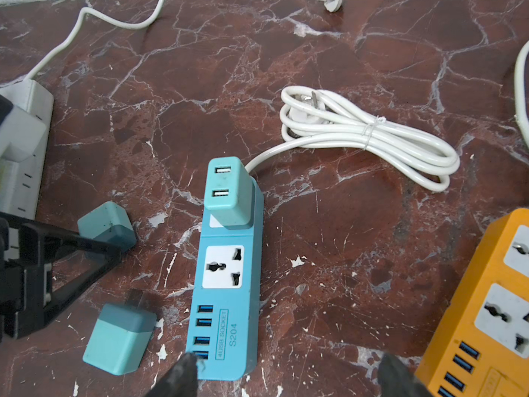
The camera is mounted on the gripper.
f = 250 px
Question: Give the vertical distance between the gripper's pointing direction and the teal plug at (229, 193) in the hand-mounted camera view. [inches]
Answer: up 0.9

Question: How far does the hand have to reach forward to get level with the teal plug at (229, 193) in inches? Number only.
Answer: 4.3

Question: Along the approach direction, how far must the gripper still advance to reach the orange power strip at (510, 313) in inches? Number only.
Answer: 2.7

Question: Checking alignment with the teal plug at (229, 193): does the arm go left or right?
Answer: left

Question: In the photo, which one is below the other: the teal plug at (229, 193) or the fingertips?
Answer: the fingertips

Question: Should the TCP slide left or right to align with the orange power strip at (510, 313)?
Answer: right

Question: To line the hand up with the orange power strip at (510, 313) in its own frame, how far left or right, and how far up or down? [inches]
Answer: right 6.1; down 1.7

